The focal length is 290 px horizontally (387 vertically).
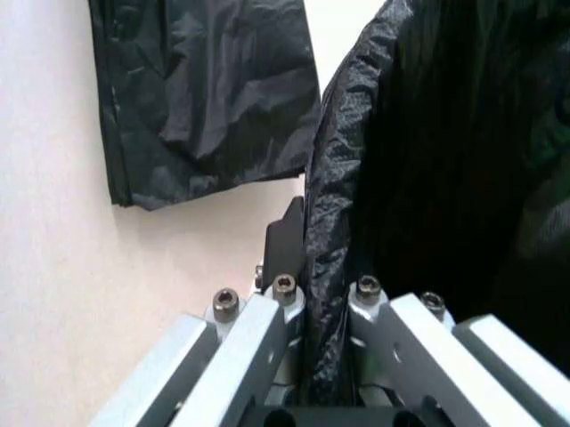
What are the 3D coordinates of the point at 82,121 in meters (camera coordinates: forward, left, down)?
(0.376, 0.260, -0.094)

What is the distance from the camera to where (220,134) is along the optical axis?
41.4 cm

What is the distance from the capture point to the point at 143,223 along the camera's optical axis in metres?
0.424

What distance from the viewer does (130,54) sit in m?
0.385

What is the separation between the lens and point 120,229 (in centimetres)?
40.8

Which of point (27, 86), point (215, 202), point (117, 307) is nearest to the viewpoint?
point (27, 86)

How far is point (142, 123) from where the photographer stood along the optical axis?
15.62 inches

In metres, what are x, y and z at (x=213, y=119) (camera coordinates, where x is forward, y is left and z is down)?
(0.414, 0.098, -0.104)

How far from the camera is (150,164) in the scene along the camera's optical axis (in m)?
0.402

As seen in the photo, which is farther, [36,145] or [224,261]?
[224,261]

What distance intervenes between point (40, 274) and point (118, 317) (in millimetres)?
101

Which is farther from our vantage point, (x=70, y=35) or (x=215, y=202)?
(x=215, y=202)

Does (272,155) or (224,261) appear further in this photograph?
(224,261)

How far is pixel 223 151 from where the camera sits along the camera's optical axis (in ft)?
1.371

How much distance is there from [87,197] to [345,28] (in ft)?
1.767

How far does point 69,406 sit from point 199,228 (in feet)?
0.806

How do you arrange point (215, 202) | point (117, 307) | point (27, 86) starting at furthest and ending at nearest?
point (215, 202) > point (117, 307) > point (27, 86)

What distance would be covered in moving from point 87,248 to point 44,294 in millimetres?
61

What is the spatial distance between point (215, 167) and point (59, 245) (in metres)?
0.211

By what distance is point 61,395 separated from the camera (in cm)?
37.9

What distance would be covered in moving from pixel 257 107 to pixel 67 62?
244mm

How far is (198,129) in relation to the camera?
41.4cm

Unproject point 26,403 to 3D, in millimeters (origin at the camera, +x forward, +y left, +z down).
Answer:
(359, 316, 173)
